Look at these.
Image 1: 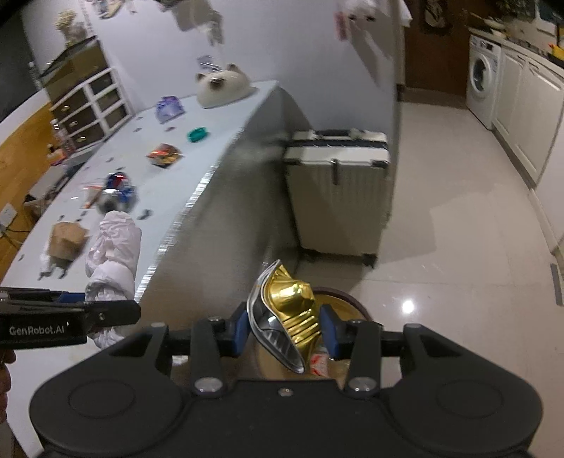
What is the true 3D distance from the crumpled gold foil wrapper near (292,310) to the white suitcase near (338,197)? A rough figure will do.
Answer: Estimated: 766 mm.
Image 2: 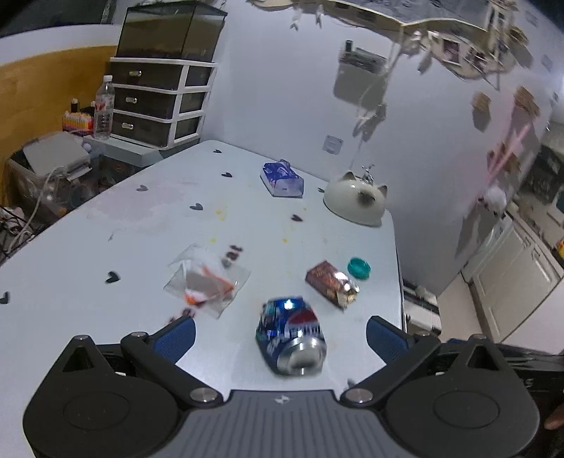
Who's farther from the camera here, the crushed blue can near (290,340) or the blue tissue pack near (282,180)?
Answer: The blue tissue pack is deeper.
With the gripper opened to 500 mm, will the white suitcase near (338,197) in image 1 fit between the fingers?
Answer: Yes
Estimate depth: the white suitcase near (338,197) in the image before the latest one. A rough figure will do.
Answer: I'd say 855 mm.
